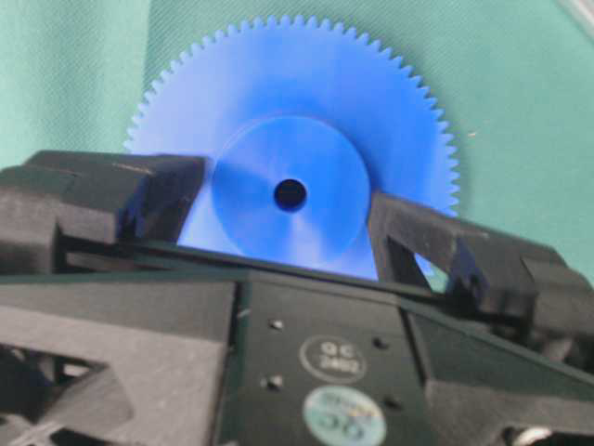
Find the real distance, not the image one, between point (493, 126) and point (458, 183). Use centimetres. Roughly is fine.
The distance is about 2 centimetres.
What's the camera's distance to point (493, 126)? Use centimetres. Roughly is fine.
About 21 centimetres from the camera.
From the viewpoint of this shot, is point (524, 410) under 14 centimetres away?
yes
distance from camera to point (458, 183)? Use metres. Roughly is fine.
Close to 0.21 metres.
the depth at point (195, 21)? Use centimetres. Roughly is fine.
Estimated at 20 centimetres.
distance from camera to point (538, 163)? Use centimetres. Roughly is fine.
21 centimetres or so.
